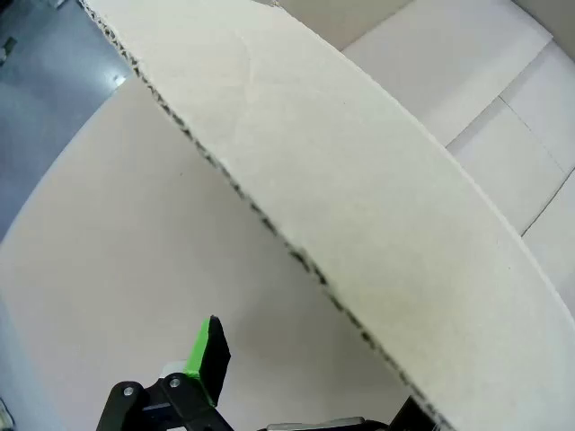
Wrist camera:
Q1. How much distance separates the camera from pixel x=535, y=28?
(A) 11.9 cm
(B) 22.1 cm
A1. B

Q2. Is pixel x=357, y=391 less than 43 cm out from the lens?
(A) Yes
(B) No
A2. A

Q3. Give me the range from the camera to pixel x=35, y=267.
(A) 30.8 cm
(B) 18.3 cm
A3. A

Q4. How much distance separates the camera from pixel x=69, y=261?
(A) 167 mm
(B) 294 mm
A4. B

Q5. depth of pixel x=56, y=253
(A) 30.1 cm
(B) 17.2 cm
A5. A

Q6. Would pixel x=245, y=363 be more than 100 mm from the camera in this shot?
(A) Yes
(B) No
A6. A

